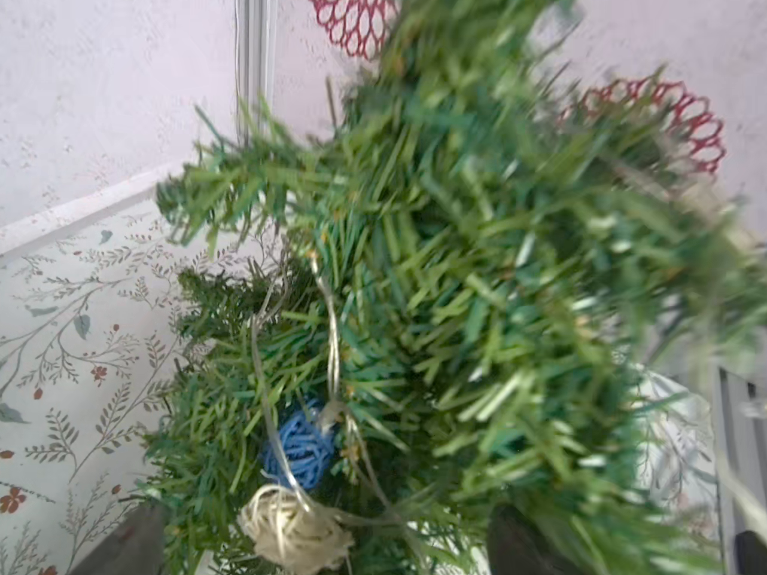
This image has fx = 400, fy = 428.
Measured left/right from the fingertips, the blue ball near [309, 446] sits 0.008m to the left.
